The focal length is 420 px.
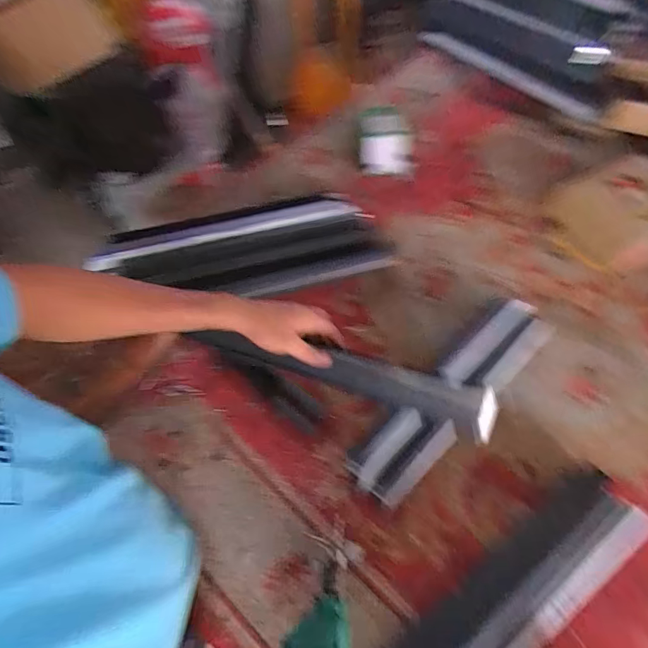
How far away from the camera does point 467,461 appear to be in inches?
28.77

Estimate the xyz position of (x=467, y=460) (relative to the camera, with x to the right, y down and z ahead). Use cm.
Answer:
(25.1, 23.9, 73.2)

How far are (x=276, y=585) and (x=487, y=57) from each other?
1.512 meters

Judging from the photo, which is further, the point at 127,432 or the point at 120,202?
the point at 120,202

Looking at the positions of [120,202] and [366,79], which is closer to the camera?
[120,202]

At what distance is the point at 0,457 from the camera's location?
27.5 cm

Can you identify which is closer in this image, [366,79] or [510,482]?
[510,482]

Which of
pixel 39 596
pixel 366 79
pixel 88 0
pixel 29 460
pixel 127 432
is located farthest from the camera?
pixel 366 79

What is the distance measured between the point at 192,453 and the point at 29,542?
0.450m

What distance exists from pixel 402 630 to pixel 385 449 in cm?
25.3

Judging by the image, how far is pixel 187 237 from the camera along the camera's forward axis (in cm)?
86.2

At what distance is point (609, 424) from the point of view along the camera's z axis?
780mm

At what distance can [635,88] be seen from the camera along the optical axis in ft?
3.865

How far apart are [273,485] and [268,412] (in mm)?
125

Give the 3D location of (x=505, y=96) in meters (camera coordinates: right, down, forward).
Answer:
(0.560, -0.702, 1.287)

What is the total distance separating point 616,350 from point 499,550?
0.468 m

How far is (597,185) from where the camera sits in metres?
0.957

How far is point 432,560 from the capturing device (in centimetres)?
66.4

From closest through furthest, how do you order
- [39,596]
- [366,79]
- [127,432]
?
1. [39,596]
2. [127,432]
3. [366,79]

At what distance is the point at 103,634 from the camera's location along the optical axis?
0.953 feet

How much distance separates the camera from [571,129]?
1.115 metres

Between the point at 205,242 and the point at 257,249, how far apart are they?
0.107 meters

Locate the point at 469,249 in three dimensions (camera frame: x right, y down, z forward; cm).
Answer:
(32.5, -16.6, 93.1)
